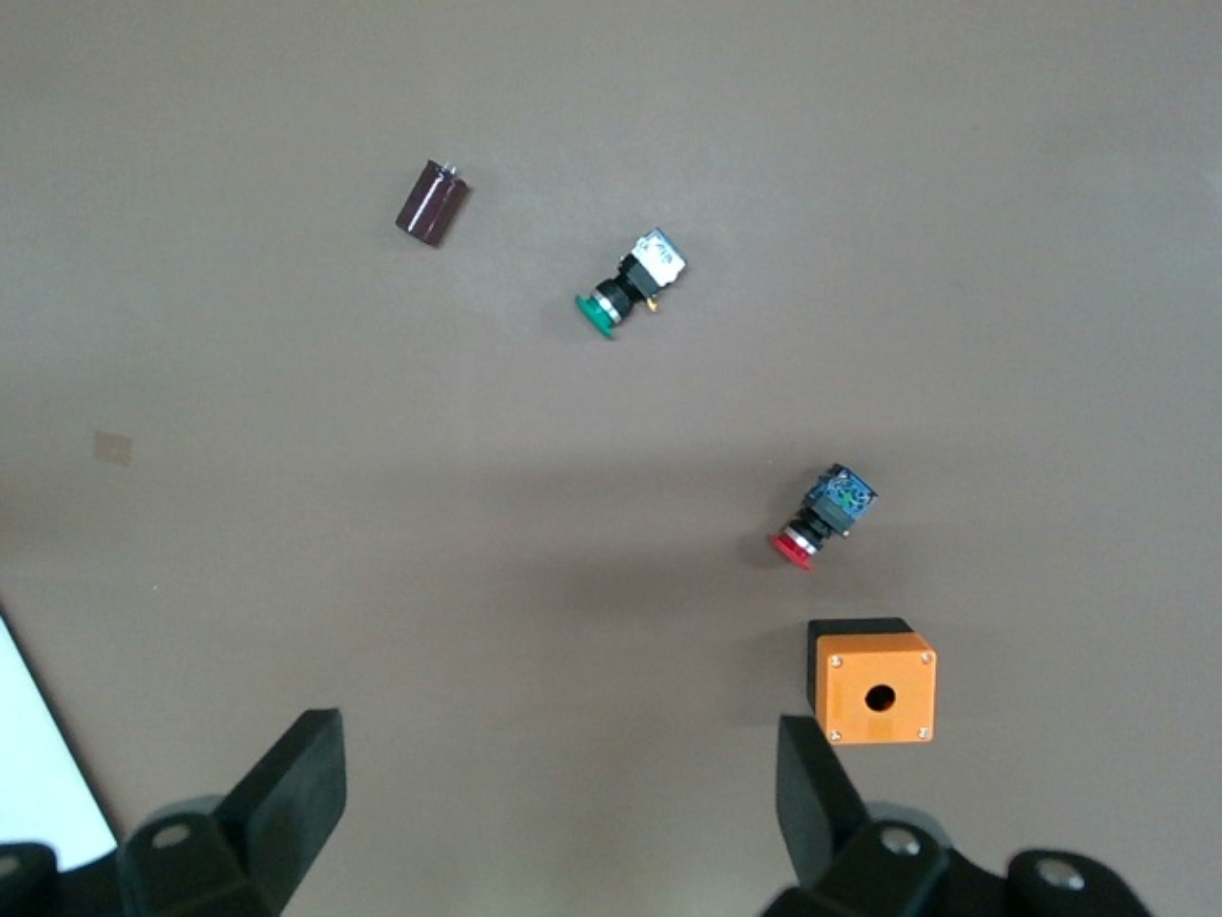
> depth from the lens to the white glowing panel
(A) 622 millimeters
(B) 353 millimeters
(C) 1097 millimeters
(A) 622 millimeters
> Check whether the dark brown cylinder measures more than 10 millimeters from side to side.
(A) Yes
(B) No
(A) Yes
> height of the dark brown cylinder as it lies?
24 millimeters
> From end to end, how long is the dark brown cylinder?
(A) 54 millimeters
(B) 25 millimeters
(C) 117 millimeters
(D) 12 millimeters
(A) 54 millimeters
